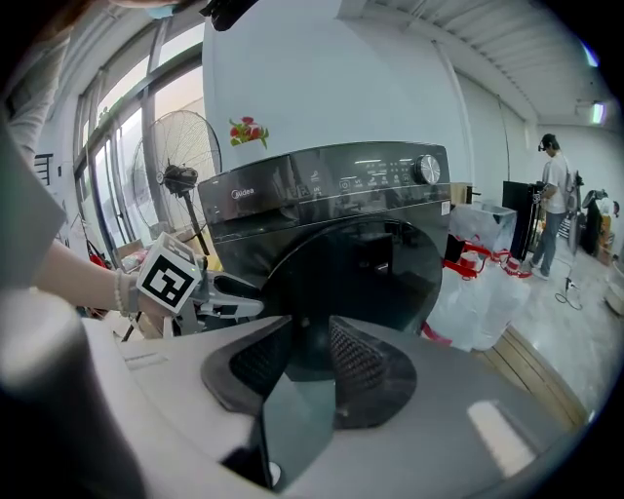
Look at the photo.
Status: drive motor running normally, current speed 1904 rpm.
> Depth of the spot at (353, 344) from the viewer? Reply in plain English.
As far as I can tell, the spot at (353, 344) is 0.075 m from the camera.
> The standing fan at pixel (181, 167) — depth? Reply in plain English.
The scene depth at the standing fan at pixel (181, 167) is 0.647 m.
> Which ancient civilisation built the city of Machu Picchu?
The Inca civilisation.
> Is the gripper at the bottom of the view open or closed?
It is open.
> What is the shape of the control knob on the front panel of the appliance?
The control knob is round.
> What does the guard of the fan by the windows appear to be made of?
Metal wire.
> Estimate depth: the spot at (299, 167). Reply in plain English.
The spot at (299, 167) has a depth from the camera of 0.241 m.
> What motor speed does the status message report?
The status message reports a motor speed of 1904 rpm.
